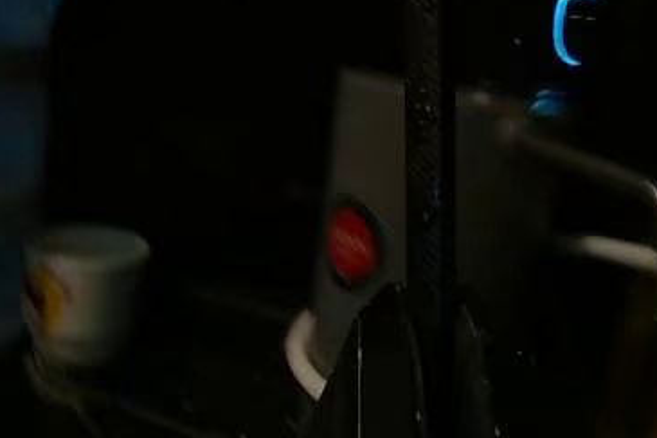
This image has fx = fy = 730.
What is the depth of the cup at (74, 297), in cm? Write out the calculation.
Physical size ≈ 7.0 cm
Endpoints: (27, 297), (135, 297)
Apparent size = 135 - 27 = 108 px
Distance = focal length * physical size / apparent size = 730 * 7.0 / 108 = 47.3 cm
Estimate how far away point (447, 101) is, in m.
0.096
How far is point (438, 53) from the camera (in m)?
0.097
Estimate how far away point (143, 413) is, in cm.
43.1
